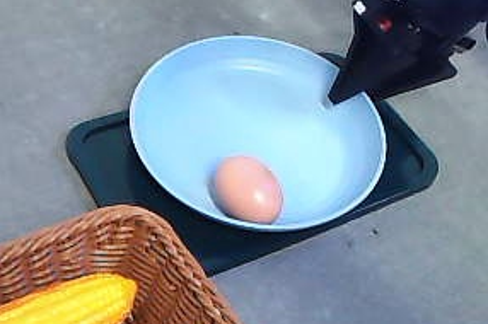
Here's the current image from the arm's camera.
### what depth is the corn at
[cm] Tell me briefly.
Seen from the camera, the corn lies at a depth of 45.0 centimeters.

### Set the gripper width for the egg: how wide is it (cm)? Tell me briefly.
The true width of the egg is 5.1 centimeters.

### What distance is there between the egg seen at <248, 193> and the corn seen at <62, 319> (cm)? Tell me briefly.
Straight-line distance, the egg seen at <248, 193> to the corn seen at <62, 319>: 16.7 centimeters.

